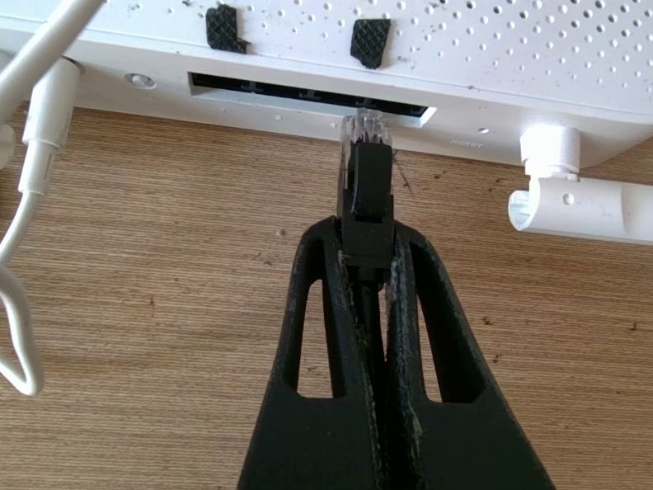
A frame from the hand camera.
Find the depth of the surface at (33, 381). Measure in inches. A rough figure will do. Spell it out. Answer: five inches
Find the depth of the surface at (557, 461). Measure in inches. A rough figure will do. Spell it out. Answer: six inches
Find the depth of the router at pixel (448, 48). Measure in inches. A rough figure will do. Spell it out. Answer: five inches
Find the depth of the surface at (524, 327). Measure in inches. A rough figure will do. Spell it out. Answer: six inches
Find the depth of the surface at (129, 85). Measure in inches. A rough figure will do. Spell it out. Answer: five inches
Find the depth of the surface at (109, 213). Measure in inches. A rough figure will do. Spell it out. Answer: six inches
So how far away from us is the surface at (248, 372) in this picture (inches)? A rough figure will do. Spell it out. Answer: five inches
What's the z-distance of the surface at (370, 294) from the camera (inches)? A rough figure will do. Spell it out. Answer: four inches
